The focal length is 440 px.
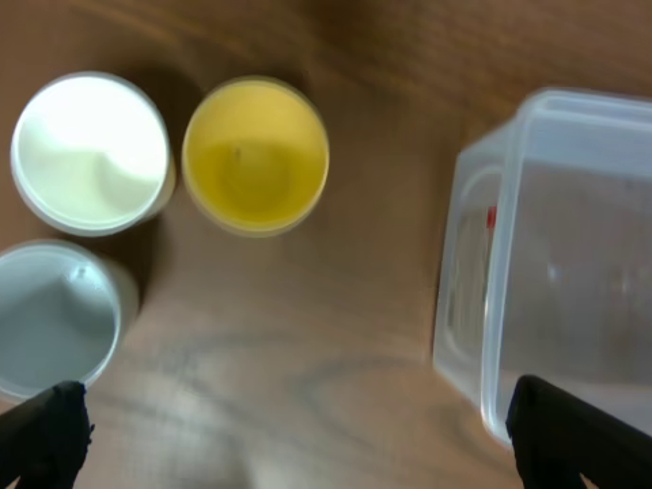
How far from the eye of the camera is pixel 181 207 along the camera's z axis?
29.9 centimetres

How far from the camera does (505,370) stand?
1.115 ft

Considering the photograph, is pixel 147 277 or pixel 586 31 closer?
pixel 147 277

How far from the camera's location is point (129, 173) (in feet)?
0.947

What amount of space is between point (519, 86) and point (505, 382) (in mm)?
222

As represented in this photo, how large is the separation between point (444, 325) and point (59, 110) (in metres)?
0.280

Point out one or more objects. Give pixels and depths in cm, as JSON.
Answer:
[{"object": "yellow cup", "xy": [257, 154], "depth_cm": 30.2}, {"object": "pale grey cup", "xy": [41, 319], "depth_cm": 27.0}, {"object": "container", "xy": [587, 272], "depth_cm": 35.0}, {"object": "white cup", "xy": [91, 150], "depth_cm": 27.4}]

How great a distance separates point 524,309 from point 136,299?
281 millimetres

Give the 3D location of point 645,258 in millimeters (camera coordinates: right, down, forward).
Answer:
(245, 11, 357)

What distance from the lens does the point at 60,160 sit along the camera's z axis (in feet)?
0.799

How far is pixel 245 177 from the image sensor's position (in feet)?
0.996

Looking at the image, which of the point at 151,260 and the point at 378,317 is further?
the point at 378,317

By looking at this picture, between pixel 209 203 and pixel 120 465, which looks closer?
pixel 209 203

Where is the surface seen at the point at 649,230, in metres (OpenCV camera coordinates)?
(0.248, -0.011, 0.357)

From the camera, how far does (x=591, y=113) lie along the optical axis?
0.823ft

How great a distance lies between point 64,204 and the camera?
0.232 m

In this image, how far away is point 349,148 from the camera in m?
0.319

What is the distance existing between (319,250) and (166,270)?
10.8 centimetres
